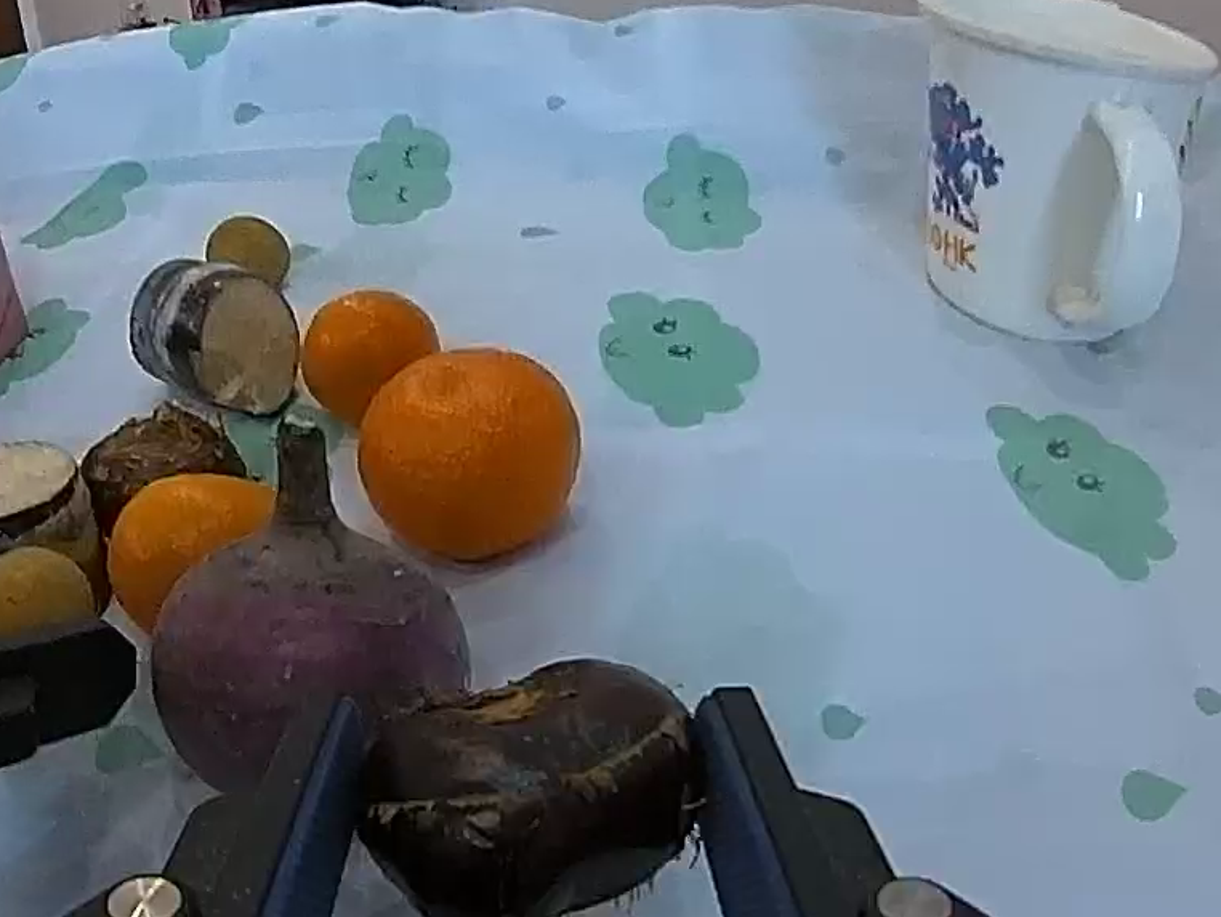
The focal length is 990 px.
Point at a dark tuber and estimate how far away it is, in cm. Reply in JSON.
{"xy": [529, 795], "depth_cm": 9.9}
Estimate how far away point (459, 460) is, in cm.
19.5
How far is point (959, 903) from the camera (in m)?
0.073
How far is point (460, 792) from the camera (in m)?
0.100
